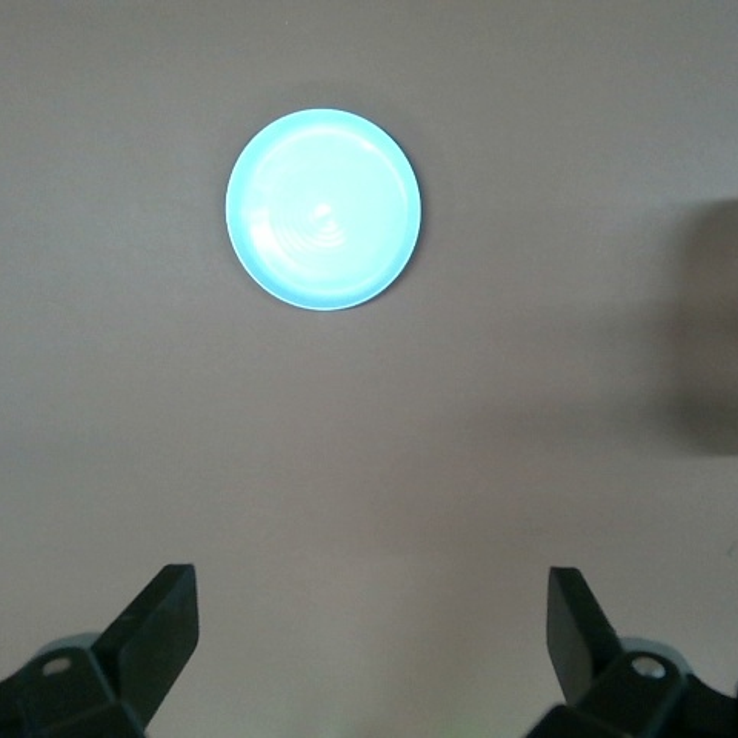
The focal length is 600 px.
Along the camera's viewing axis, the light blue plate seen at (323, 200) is 22.5 inches out.
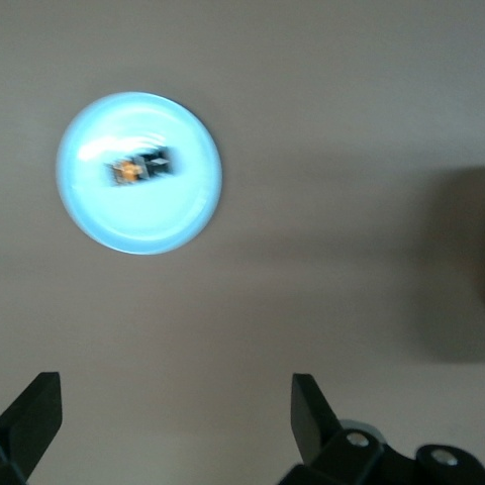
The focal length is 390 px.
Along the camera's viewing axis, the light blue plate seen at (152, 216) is 18.8 inches out.
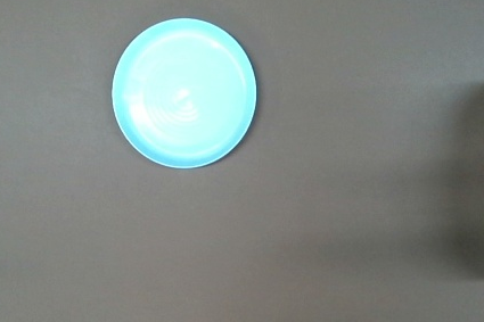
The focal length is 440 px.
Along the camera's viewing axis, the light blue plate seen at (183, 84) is 22.4 inches out.
